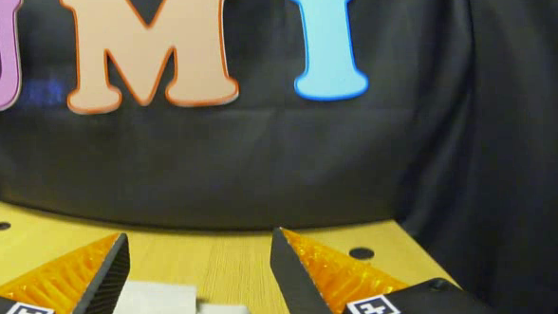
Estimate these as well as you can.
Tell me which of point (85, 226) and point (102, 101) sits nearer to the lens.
point (102, 101)

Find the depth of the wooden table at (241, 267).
22.4 in

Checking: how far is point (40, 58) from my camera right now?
16.4 in

